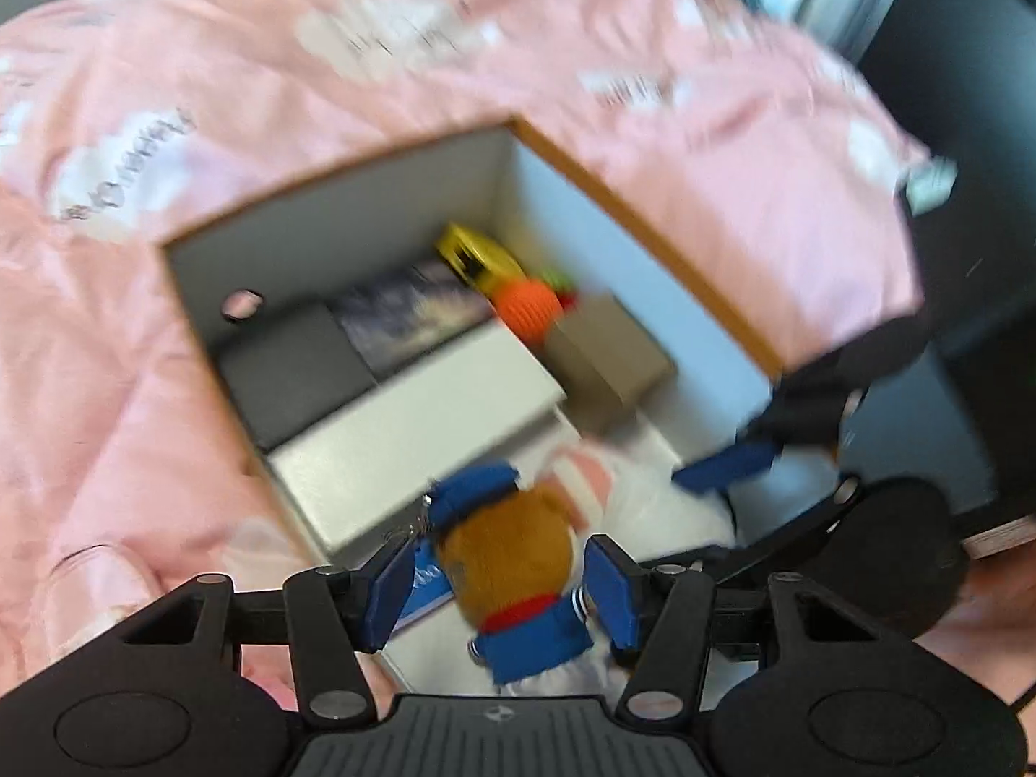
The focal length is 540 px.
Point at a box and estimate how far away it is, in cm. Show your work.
Position in the image: (606, 362)
Endpoints: (557, 320), (636, 407)
Size in the image = sqrt((636 - 557)^2 + (407 - 320)^2) = 118 px
Real size: about 5.8 cm
Depth = focal length * real size / size in the image = 540 * 5.8 / 118 = 26.5 cm
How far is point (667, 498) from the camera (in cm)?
27.3
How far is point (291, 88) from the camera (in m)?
0.335
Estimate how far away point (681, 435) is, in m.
0.272
